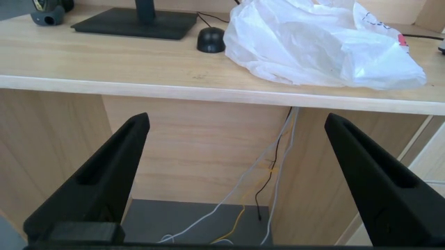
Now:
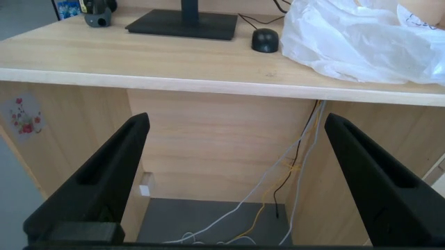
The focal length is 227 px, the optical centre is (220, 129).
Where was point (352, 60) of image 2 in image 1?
[284, 61]
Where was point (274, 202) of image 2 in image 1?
[256, 204]
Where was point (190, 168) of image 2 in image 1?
[168, 169]
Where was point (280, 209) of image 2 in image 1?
[263, 211]
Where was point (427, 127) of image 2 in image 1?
[382, 132]
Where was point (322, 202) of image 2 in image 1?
[297, 206]
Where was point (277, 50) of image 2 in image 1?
[222, 50]
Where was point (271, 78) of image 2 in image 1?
[200, 80]
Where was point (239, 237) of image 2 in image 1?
[219, 239]
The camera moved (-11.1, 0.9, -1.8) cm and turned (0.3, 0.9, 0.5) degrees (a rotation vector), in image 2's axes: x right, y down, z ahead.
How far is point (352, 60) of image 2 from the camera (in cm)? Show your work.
Match in image 1: (284, 61)
Lens distortion: small
With the camera's turn undone = (284, 61) rotated by (-0.3, -0.9, -0.5) degrees = (279, 62)
Parallax in x = 279 - 352 = -73 px
Pixels from centre = 279 - 220 = 59 px
Depth = (focal length * move right - pixels from centre * move ahead) / parallax = (227 * (-11.1) - 59 * (-1.8)) / (-73) = (-2519.7 - (-106.2)) / (-73) = -2413.5 / (-73) = 33.1 cm
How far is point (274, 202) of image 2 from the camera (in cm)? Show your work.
Match in image 1: (256, 204)
Lens distortion: small
With the camera's turn undone = (256, 204) rotated by (-0.3, -0.9, -0.5) degrees = (253, 205)
Parallax in x = 253 - 274 = -21 px
Pixels from centre = 253 - 220 = 33 px
Depth = (focal length * move right - pixels from centre * move ahead) / parallax = (227 * (-11.1) - 33 * (-1.8)) / (-21) = (-2519.7 - (-59.4)) / (-21) = -2460.3 / (-21) = 117.2 cm
